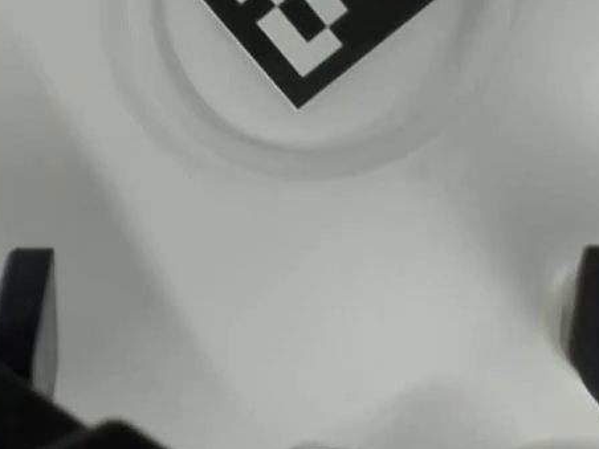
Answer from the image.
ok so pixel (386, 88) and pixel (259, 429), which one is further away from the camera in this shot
Between pixel (386, 88) and pixel (259, 429), the one lying at greater depth is pixel (259, 429).

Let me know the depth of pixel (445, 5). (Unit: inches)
The camera is separated from pixel (445, 5) by 12.3 inches.

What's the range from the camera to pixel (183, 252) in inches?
Along the camera's viewing axis, pixel (183, 252) is 13.2 inches out.

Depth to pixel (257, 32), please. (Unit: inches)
The range from the camera to pixel (257, 32) is 11.9 inches.

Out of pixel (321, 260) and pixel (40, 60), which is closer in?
Between pixel (321, 260) and pixel (40, 60), the lens is nearest to pixel (40, 60).

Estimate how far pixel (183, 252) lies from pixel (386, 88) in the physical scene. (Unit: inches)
The segment joining pixel (386, 88) and pixel (183, 252) has a length of 3.4 inches.

